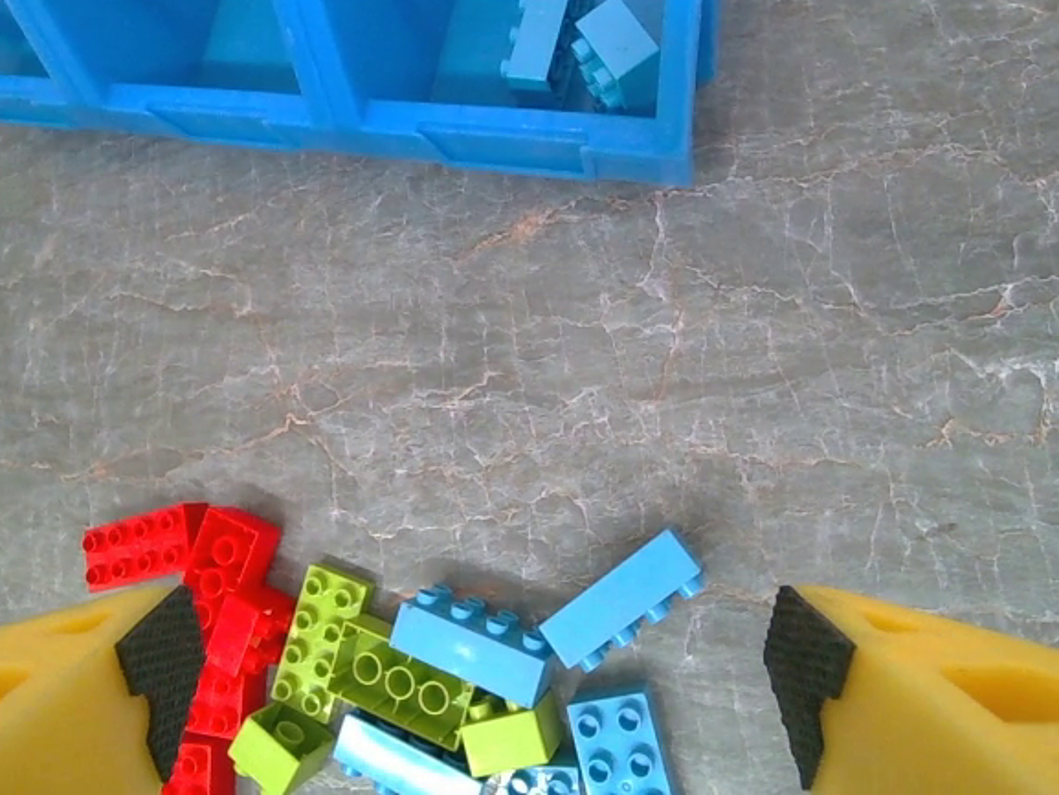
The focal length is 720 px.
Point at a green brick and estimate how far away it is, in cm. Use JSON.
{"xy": [334, 597], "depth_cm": 32.5}
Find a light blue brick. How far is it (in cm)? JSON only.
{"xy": [612, 722], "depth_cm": 27.4}
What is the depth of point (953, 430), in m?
0.27
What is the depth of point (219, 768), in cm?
32.9
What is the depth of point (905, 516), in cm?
27.2
